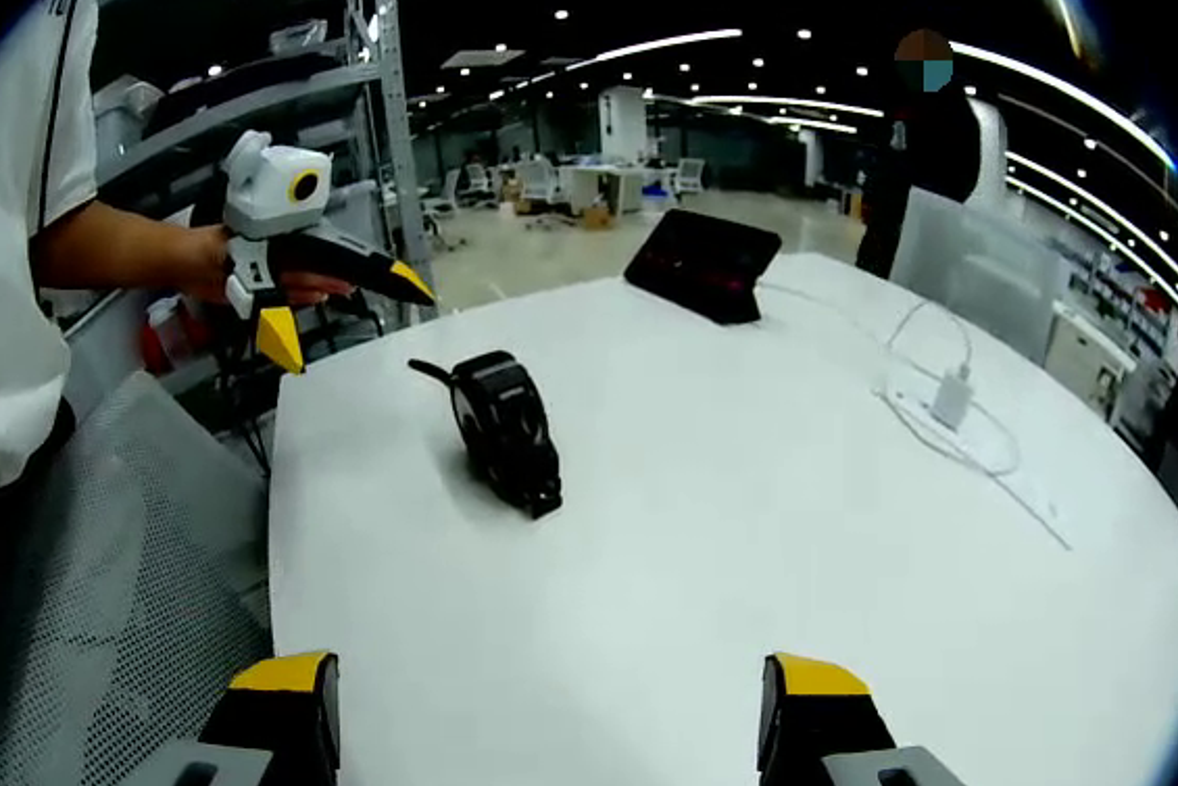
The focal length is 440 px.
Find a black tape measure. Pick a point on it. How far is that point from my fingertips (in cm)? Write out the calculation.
Where the fingertips would meet: pixel (562, 643), depth ≈ 12.5 cm
Black tape measure: pixel (495, 399), depth ≈ 26.1 cm
Forward = object depth − fingertip depth = 26.1 − 12.5 = 13.6 cm
Right of the fingertips ≈ -3.6 cm
Down from the fingertips ≈ -8.7 cm
Total distance = √(forward² + right² + down²) = √(13.6² + (-3.6)² + (-8.7)²) = 16.5 cm
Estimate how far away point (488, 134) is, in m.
4.742
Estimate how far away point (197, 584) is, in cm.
21.5
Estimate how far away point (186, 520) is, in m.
0.237
